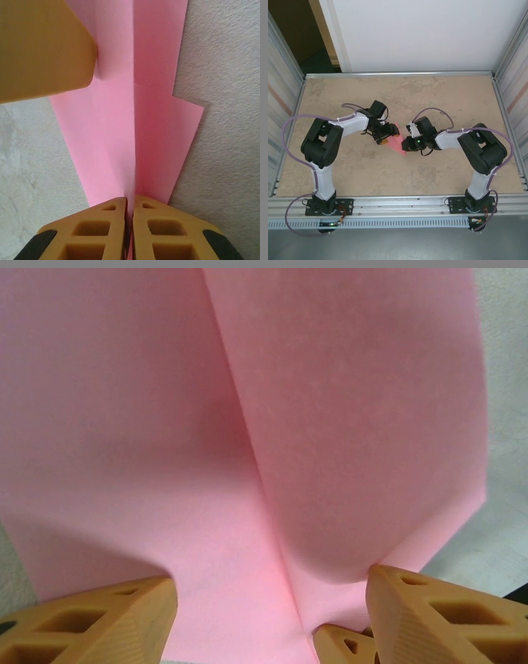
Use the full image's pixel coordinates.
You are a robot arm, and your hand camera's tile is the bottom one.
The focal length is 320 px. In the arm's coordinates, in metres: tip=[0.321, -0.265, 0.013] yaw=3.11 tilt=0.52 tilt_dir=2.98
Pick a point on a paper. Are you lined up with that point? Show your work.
Paper: pixel (247, 433)
Spot straight below the gripper: (256, 570)
Gap right in the image ≈ -0.002 m
Gap up in the image ≈ 0.047 m
Image right, in the arm's axes = (cos(yaw), sin(yaw)) = (cos(3.11), sin(3.11)) = (-1.000, 0.032)
Image up, in the arm's axes = (-sin(yaw), cos(yaw)) = (-0.032, -1.000)
Move = gap right * image right + gap up * image up = -0.002 * (-1.000, 0.032) + 0.047 * (-0.032, -1.000) = (0.000, -0.047) m
New position = tip + move = (0.321, -0.265) + (0.000, -0.047) = (0.321, -0.312) m
Length of the move = sqrt(0.000^2 + (-0.047)^2) = 0.047 m
Lined up (within 0.02 m)? 0.047 >= 0.02, so no
